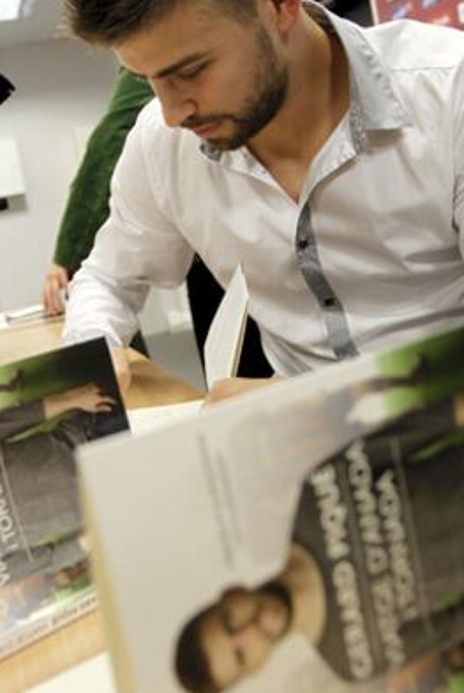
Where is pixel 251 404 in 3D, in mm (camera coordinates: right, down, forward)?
(8, 25, 331)

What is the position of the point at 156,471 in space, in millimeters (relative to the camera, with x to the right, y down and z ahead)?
(-31, 50, 307)

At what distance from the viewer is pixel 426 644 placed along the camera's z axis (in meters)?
0.38

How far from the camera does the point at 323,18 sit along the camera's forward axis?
1082mm

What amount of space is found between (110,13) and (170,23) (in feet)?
0.23

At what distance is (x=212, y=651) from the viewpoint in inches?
12.5

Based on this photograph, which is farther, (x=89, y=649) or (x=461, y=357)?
(x=89, y=649)

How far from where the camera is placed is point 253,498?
0.33m

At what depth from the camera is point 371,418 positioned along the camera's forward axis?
0.36 metres

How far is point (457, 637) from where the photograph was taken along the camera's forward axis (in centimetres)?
39

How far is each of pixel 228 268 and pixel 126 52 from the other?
0.38m

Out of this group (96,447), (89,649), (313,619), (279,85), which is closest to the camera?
(96,447)

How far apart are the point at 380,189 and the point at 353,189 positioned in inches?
1.3

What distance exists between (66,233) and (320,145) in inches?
40.3

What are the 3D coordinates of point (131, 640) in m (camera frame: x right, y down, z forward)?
(-0.04, 0.11, 0.29)

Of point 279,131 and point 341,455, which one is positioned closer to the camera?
point 341,455

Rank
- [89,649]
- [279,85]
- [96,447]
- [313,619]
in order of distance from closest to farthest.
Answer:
[96,447] → [313,619] → [89,649] → [279,85]

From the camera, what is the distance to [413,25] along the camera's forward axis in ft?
3.51

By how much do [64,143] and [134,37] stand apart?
5969 millimetres

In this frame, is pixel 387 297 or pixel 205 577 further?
pixel 387 297

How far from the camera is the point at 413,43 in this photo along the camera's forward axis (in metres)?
1.04

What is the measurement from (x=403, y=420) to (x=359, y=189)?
0.69 meters

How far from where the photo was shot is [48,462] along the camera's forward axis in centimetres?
54
